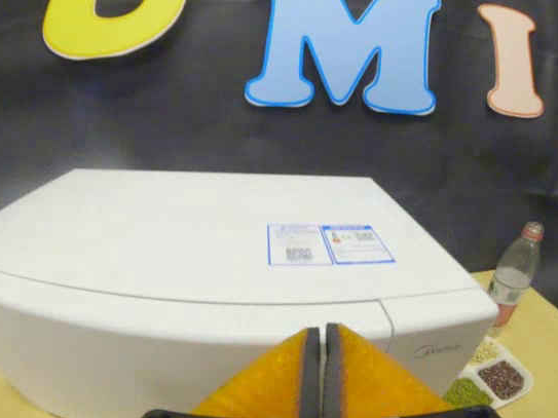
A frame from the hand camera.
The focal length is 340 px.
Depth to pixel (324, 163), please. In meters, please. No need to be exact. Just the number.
0.58
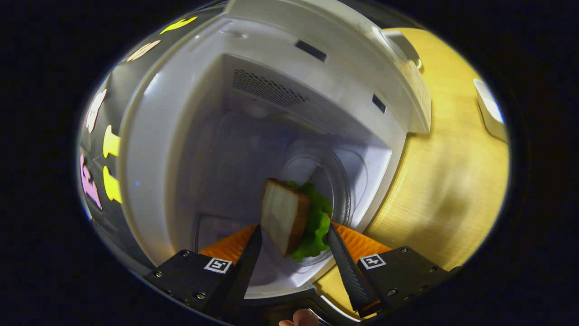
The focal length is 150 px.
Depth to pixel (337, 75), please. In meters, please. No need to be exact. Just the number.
0.07
